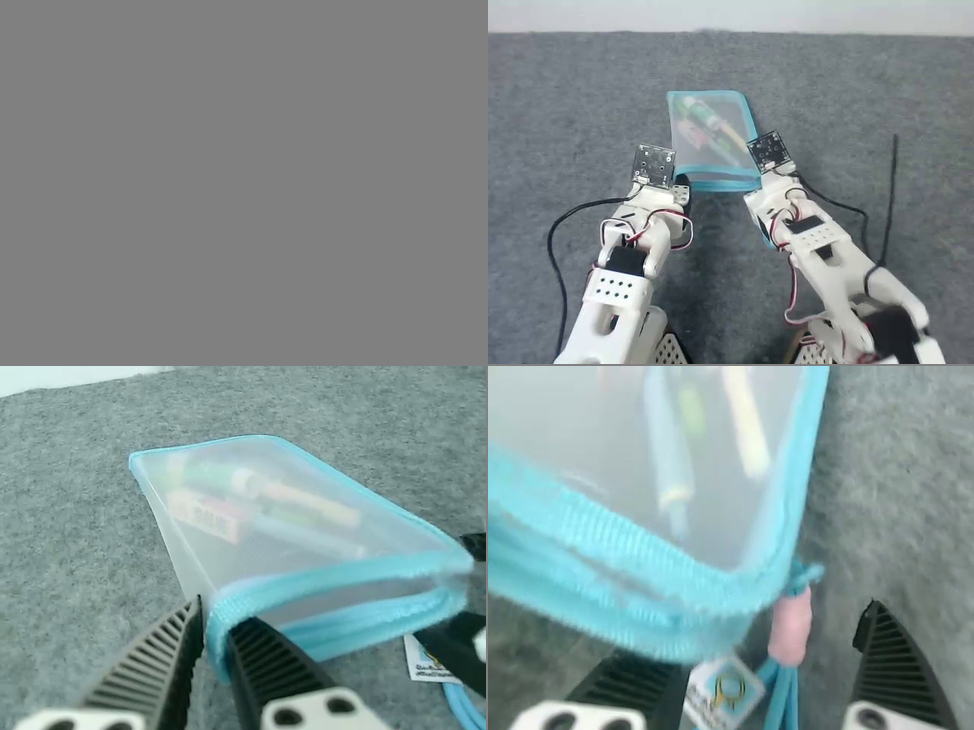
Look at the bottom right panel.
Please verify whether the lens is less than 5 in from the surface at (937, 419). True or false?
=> false
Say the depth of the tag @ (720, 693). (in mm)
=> 156
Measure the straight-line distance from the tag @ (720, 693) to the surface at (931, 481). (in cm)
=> 14.3
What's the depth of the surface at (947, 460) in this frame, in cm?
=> 17.3
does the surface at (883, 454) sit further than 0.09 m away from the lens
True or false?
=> true
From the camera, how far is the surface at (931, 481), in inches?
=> 6.6
